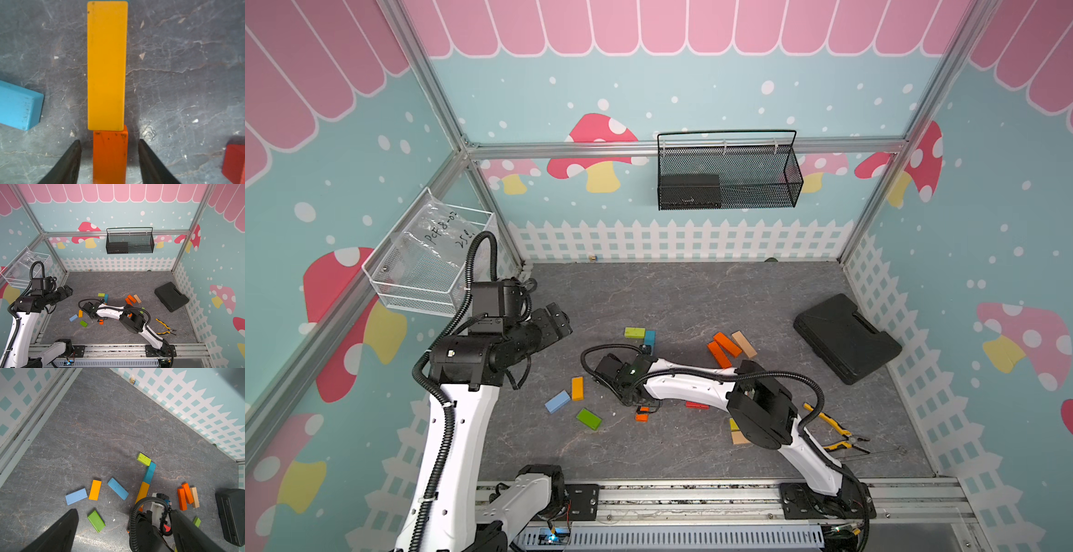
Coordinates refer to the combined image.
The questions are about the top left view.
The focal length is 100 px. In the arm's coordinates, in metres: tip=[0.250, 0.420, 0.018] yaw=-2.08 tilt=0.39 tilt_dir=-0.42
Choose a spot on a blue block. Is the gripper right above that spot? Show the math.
Blue block: pixel (2, 102)
Going straight down, the gripper lands at: (110, 147)
Error right in the picture ≈ -0.090 m
Error up in the picture ≈ 0.039 m
Picture right, in the arm's axes = (cos(yaw), sin(yaw)) = (cos(-2.08), sin(-2.08)) = (-0.487, -0.873)
Picture up, in the arm's axes = (-sin(yaw), cos(yaw)) = (0.873, -0.487)
Move = error right × picture right + error up × picture up = -0.090 × (-0.487, -0.873) + 0.039 × (0.873, -0.487) = (0.078, 0.060) m
New position = tip + move = (0.250, 0.420) + (0.078, 0.060) = (0.328, 0.480) m
Length of the move = √(0.078² + 0.060²) = 0.098 m
Lined up (within 0.02 m)? 0.098 ≥ 0.02, so no
